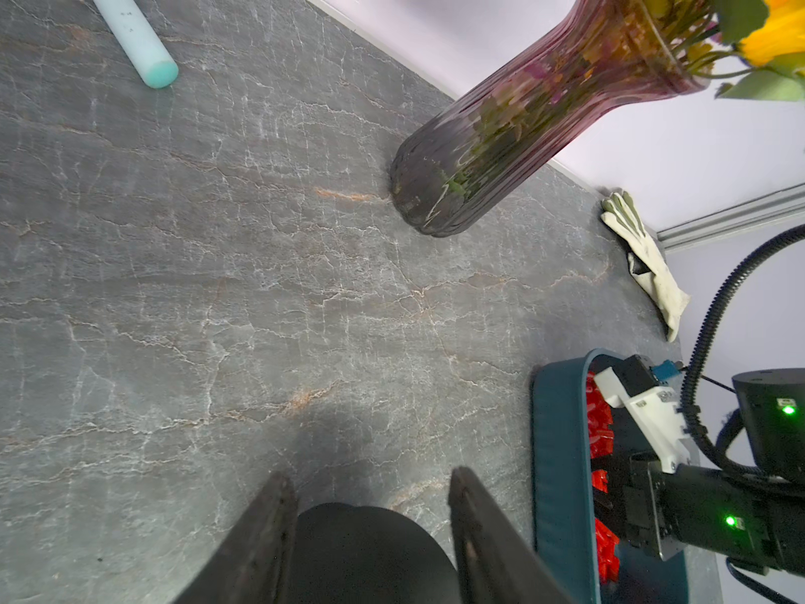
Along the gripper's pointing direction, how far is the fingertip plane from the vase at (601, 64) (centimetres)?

16.7

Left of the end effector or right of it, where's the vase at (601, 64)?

right

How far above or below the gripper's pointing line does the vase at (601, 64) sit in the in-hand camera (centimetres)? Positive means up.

11.2

